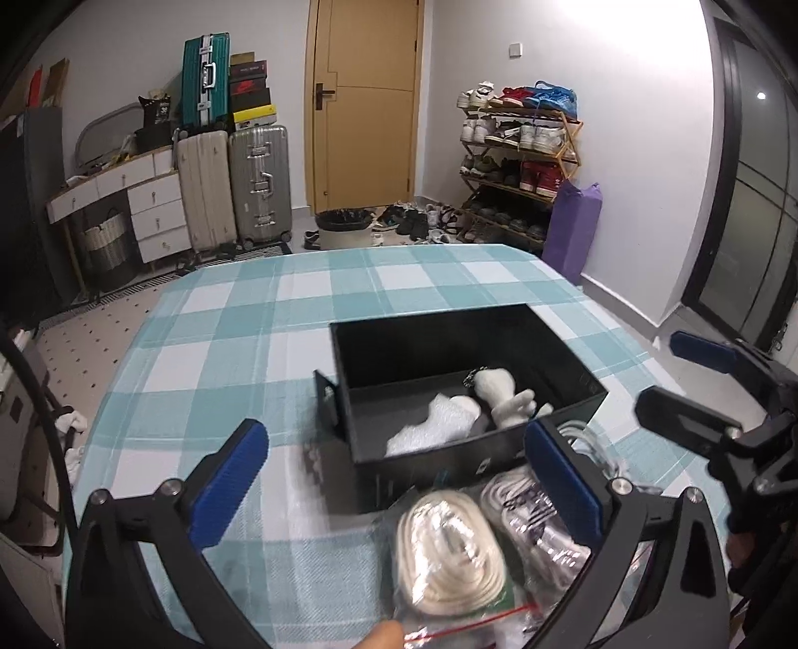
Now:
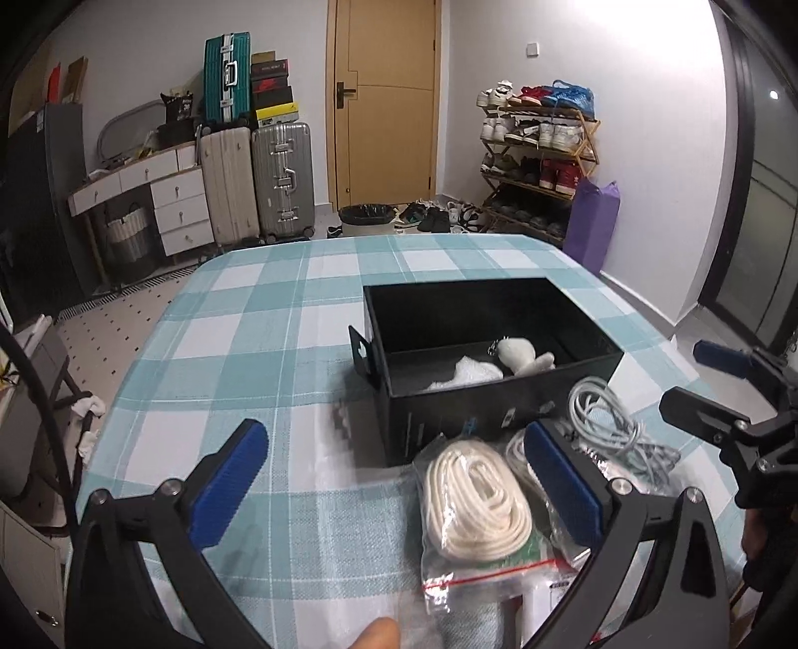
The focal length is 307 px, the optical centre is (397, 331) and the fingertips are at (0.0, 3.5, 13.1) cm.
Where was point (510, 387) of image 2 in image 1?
[485, 441]
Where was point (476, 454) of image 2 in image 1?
[448, 506]
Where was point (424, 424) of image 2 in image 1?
[394, 480]
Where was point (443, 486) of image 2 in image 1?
[414, 544]
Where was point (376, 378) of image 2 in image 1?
[343, 431]
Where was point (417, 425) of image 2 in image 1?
[387, 481]
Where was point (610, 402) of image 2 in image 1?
[592, 445]
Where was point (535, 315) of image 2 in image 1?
[515, 342]
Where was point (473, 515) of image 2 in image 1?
[445, 571]
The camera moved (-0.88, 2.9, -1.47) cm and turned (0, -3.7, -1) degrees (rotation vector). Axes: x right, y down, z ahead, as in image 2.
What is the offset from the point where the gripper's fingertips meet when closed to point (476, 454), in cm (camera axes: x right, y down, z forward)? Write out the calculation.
Same point in image 1: (448, 506)
Lens distortion: too large to triangulate
Estimated depth ≈ 17.0 cm
Right of the camera ≈ 4.7 cm
Down from the camera ≈ 7.4 cm
From the fingertips = (right, down, depth) - fingertips = (4.7, 7.4, 17.0) - (0.0, 3.5, 13.1) = (4.7, 3.9, 3.9) cm
Between the fingers? no
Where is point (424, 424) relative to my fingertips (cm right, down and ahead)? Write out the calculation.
Same point in image 1: (394, 480)
Lens distortion: too large to triangulate
Estimated depth ≈ 17.0 cm
Right of the camera ≈ 1.6 cm
Down from the camera ≈ 5.3 cm
From the fingertips = (right, down, depth) - fingertips = (1.6, 5.3, 17.0) - (0.0, 3.5, 13.1) = (1.6, 1.8, 3.9) cm
Between the fingers? no
